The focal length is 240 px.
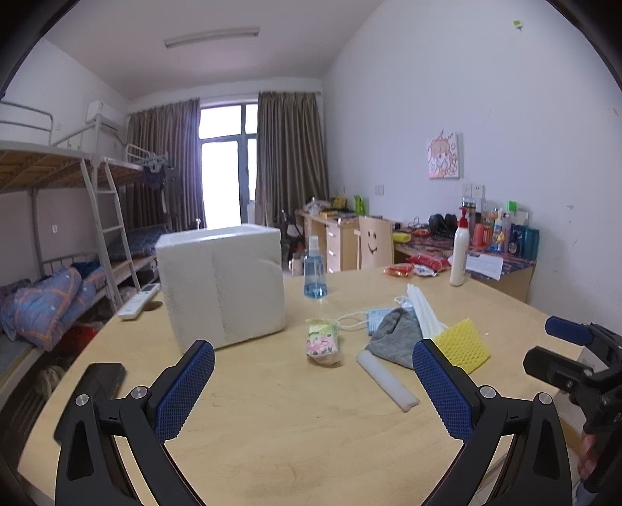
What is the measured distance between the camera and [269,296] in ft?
1.14

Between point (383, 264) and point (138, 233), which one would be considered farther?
point (138, 233)

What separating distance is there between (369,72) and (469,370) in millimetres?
2742

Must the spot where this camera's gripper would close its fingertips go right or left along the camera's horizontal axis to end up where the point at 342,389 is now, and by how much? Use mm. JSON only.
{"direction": "right", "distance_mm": 34}

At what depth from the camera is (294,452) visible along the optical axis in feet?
0.56

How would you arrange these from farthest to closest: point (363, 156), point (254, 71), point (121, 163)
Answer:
point (254, 71) → point (363, 156) → point (121, 163)

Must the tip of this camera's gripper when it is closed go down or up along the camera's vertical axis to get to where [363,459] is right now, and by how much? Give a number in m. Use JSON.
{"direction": "down", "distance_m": 0.130}

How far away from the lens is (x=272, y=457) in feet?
0.54

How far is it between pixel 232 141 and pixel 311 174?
1.42 m

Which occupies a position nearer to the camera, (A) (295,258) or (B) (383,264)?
(B) (383,264)

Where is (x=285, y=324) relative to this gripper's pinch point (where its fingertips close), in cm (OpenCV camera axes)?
(-4.4, 5.2, 25.1)

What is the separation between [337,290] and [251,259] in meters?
0.27

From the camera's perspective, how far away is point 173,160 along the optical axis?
2.96m

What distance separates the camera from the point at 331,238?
2010 millimetres

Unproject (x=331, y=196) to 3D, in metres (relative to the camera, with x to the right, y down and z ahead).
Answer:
(0.281, -1.148, 3.589)

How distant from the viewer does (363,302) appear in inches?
18.69

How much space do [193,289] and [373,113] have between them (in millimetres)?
2457

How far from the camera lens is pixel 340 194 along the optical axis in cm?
322.0

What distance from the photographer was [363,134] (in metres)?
2.28

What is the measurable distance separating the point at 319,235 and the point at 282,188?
4.444ft

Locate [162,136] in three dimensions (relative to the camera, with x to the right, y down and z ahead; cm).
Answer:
(-238.6, -213.5, 279.0)

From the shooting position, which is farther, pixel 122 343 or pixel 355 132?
pixel 355 132

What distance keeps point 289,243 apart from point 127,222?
9.044 ft

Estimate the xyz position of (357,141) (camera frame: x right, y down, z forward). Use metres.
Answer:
(0.512, -1.499, 2.458)

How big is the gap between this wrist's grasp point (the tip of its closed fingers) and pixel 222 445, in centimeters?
16.1

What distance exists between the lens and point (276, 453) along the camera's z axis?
16.8cm

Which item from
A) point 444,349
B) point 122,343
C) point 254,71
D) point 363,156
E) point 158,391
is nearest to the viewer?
point 158,391
